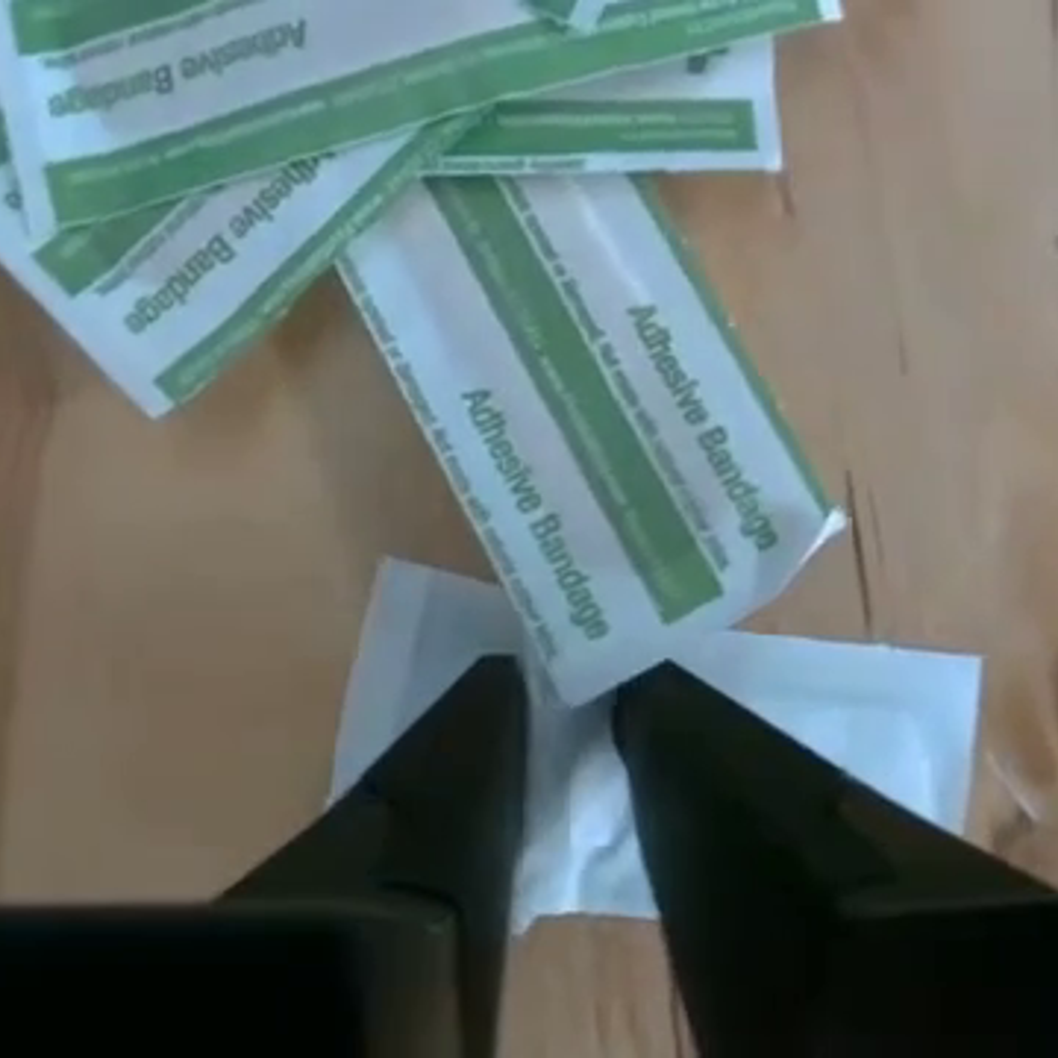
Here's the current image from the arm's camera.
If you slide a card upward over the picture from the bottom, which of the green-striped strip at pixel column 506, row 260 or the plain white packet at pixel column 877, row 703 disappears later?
the green-striped strip
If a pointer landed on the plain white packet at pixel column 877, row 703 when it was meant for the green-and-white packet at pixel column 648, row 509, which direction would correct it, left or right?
left
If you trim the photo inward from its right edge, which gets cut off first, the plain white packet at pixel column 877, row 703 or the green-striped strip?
the plain white packet
